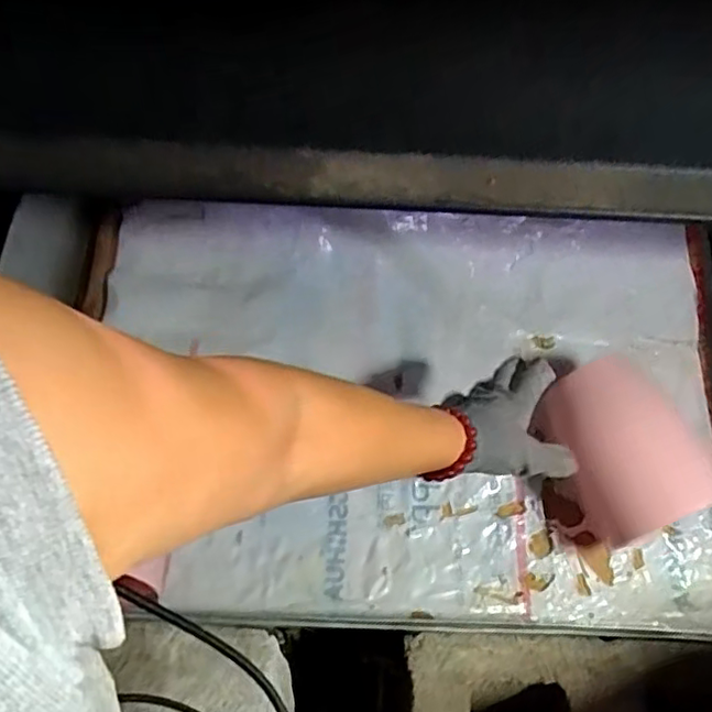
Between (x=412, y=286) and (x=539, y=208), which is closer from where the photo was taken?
(x=539, y=208)

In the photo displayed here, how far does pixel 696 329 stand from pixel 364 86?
54.4 cm

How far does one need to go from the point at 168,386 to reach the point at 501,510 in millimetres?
600

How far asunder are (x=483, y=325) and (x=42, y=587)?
0.77 meters

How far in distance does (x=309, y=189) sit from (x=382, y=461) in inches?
10.25

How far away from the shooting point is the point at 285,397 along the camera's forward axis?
371 millimetres

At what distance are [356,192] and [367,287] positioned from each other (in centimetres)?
31.4

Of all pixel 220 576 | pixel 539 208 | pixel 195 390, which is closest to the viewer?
pixel 195 390

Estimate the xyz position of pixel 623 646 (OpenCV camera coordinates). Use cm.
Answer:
(27.6, 30.0, 67.2)

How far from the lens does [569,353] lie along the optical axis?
33.63 inches

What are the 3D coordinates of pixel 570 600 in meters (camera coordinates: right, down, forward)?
(0.239, 0.272, 0.732)

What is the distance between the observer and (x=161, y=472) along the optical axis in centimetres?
23.4

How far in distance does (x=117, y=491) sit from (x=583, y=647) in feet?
2.02

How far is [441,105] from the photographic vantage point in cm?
69.0

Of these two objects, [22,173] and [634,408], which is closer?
[22,173]

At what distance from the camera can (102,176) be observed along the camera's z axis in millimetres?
676

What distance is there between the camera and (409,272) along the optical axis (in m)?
0.91

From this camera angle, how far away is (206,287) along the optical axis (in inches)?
35.99

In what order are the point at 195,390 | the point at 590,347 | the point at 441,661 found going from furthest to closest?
1. the point at 590,347
2. the point at 441,661
3. the point at 195,390

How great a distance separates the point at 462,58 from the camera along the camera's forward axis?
2.075 ft

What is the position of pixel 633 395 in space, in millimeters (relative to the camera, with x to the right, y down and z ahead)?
(321, 46, 769)

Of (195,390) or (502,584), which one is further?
(502,584)

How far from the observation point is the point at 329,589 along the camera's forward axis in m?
0.74
